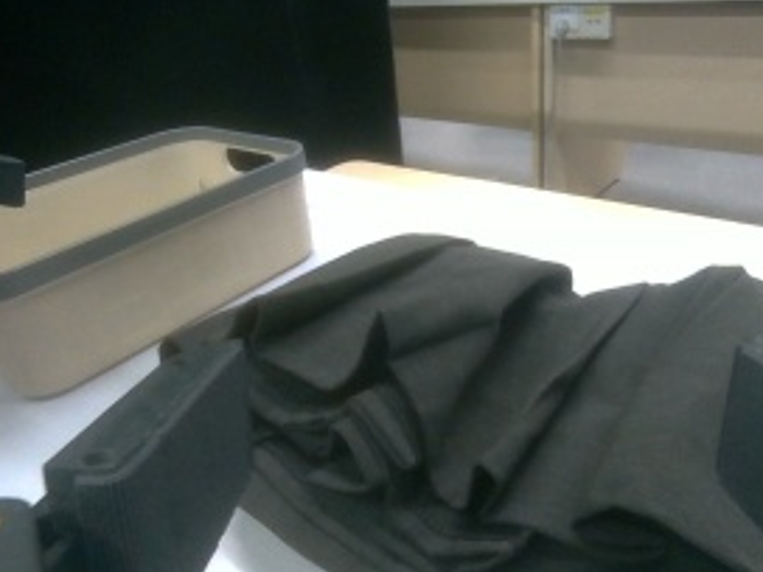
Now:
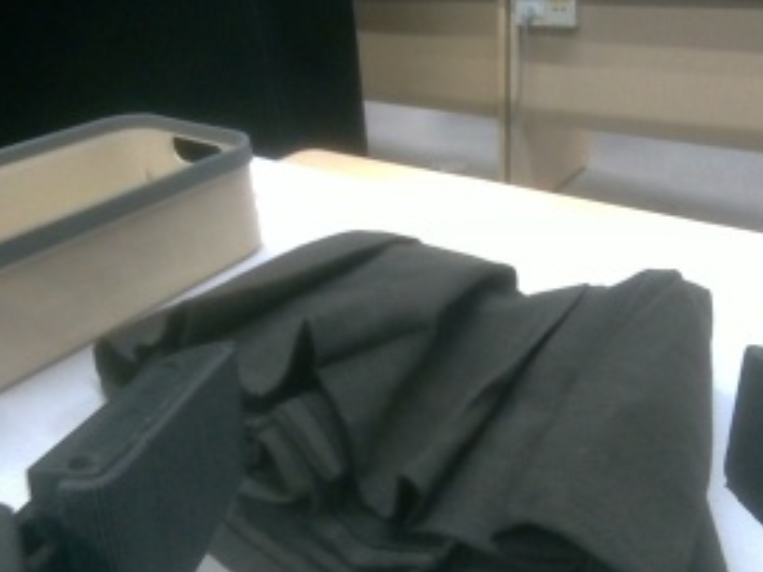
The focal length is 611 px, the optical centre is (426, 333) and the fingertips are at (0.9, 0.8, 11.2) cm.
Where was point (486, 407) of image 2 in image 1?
[554, 402]
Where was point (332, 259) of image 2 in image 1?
[394, 259]
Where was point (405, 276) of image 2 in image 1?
[467, 274]
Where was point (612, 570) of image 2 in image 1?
[705, 553]
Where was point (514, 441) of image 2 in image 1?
[584, 434]
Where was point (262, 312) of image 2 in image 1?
[325, 310]
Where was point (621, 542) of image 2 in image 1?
[712, 526]
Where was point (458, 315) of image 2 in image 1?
[519, 313]
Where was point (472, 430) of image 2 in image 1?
[542, 423]
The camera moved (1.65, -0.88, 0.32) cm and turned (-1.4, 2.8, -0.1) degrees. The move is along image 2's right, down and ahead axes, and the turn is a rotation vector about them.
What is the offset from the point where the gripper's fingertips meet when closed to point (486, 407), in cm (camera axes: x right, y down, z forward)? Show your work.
Same point in image 1: (554, 402)
Lens distortion: small
With the camera's turn undone = (554, 402) rotated by (1.4, -2.8, 0.1) degrees = (523, 387)
Parallax in x = 523 − 486 = 37 px
Pixels from centre = 523 − 426 = 97 px
Depth = (focal length × move right − pixels from centre × move ahead) ÷ parallax = (611 × 1.65 − 97 × 0.32) ÷ 37 = (1008.15 − 31.04) ÷ 37 = 977.11 ÷ 37 = 26.4 cm
Right of the camera = (x − centre x) × depth ÷ focal length = (486 − 426) × 26.4 ÷ 611 = 2.6 cm
Down from the camera = (y − centre y) × depth ÷ focal length = (407 − 333) × 26.4 ÷ 611 = 3.2 cm
Offset = (right, down, depth) − fingertips = (2.6, 3.2, 26.4) − (0.9, 0.8, 11.2) = (1.7, 2.4, 15.2) cm
Between the fingers? no
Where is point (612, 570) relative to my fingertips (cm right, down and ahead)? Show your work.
Same point in image 1: (705, 553)
Lens distortion: small
With the camera's turn undone = (705, 553) rotated by (1.4, -2.8, 0.1) degrees = (667, 532)
Parallax in x = 667 − 612 = 55 px
Pixels from centre = 667 − 426 = 241 px
Depth = (focal length × move right − pixels from centre × move ahead) ÷ parallax = (611 × 1.65 − 241 × 0.32) ÷ 55 = (1008.15 − 77.12) ÷ 55 = 931.03 ÷ 55 = 16.9 cm
Right of the camera = (x − centre x) × depth ÷ focal length = (612 − 426) × 16.9 ÷ 611 = 5.1 cm
Down from the camera = (y − centre y) × depth ÷ focal length = (570 − 333) × 16.9 ÷ 611 = 6.6 cm
Offset = (right, down, depth) − fingertips = (5.1, 6.6, 16.9) − (0.9, 0.8, 11.2) = (4.2, 5.8, 5.7) cm
Between the fingers? no
